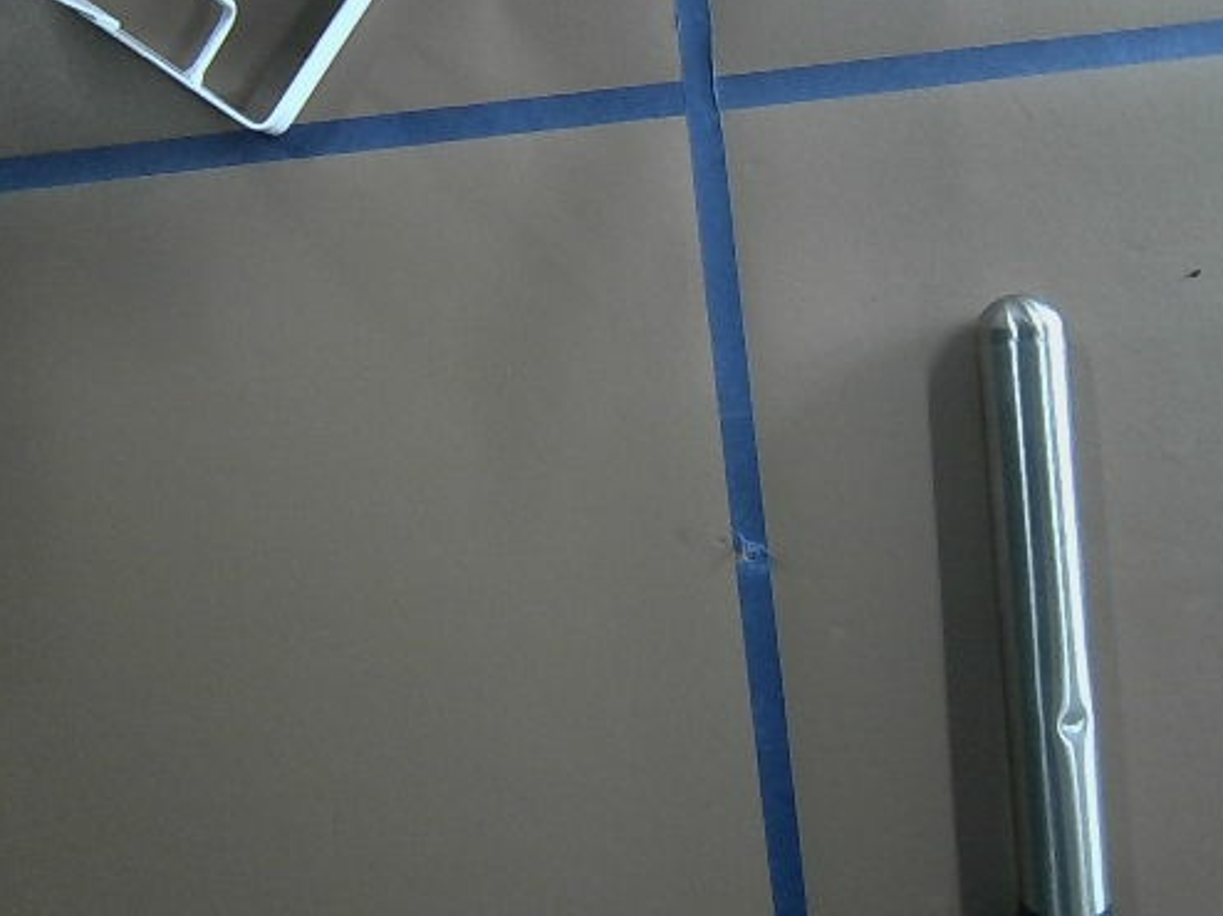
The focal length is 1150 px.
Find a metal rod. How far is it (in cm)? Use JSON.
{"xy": [1060, 842], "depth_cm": 32.3}
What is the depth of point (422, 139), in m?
0.335
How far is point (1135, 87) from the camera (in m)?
0.332
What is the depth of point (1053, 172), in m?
0.334
